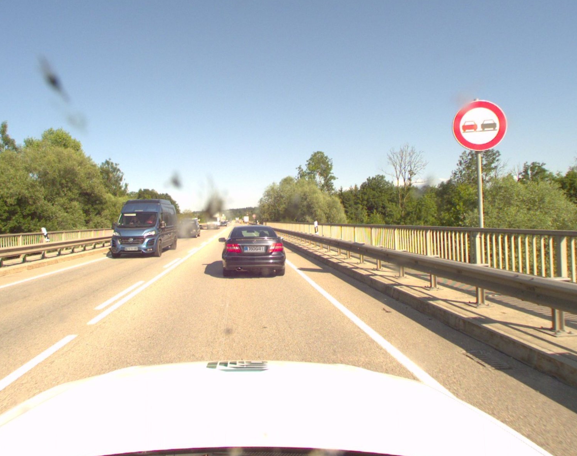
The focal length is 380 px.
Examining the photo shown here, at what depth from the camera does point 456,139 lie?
791 cm

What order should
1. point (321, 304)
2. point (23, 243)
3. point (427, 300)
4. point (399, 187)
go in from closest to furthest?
1. point (427, 300)
2. point (321, 304)
3. point (23, 243)
4. point (399, 187)

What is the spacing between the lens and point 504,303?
19.8 feet

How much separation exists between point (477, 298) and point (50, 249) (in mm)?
14056

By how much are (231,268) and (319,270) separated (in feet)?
10.5

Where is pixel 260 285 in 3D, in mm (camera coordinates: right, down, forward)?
(-708, 1326, 8863)

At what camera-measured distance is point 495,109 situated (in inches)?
309

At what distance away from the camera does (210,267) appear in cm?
1192

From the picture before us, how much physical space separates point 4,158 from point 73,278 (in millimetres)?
36602

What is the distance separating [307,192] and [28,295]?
53.4m

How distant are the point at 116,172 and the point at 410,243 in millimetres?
65192

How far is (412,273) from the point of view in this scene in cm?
906

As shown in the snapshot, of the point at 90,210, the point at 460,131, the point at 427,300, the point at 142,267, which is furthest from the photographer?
the point at 90,210

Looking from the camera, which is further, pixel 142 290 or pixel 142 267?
pixel 142 267

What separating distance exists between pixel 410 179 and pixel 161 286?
79628 millimetres

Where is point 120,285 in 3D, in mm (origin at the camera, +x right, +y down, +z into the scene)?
(-4099, 1387, 8620)

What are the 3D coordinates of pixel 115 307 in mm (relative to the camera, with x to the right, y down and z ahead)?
(-3105, 1409, 6341)

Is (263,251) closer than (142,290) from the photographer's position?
No

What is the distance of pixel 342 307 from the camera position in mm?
6600

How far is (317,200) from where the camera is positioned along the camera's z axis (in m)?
57.3

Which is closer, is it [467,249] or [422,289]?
[422,289]

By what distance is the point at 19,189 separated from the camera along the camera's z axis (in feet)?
112

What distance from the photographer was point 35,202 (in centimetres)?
3755
